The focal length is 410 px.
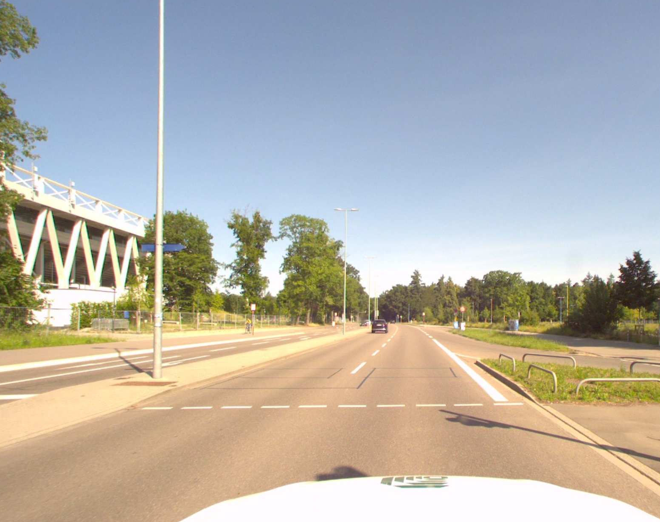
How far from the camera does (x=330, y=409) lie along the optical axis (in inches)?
275

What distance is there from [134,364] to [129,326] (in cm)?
3078

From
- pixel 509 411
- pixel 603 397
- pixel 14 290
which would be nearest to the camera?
pixel 509 411

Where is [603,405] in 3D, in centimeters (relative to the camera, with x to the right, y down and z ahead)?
(478, 245, 618)

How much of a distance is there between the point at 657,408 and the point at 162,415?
843cm

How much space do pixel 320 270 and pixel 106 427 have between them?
236ft

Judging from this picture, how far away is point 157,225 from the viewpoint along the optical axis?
457 inches

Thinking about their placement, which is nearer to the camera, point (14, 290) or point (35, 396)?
point (35, 396)

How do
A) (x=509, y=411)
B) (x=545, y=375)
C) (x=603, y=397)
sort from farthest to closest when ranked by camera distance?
1. (x=545, y=375)
2. (x=603, y=397)
3. (x=509, y=411)

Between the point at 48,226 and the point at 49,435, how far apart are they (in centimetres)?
9569

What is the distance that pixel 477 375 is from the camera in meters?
10.4

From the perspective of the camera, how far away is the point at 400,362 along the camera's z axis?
14.1 m

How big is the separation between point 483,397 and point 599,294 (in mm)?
28457

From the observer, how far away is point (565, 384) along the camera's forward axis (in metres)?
7.73

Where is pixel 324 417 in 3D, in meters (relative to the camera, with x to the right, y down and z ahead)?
(-0.06, 2.41, 6.29)

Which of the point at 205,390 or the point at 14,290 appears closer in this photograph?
the point at 205,390

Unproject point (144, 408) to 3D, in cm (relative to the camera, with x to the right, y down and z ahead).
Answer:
(-327, 267, 795)

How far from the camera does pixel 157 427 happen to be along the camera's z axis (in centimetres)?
642

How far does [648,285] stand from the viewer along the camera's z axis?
2662 centimetres

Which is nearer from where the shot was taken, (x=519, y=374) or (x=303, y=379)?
(x=519, y=374)

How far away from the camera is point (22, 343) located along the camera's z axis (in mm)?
23185

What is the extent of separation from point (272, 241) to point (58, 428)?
74.7 meters

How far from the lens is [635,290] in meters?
27.1
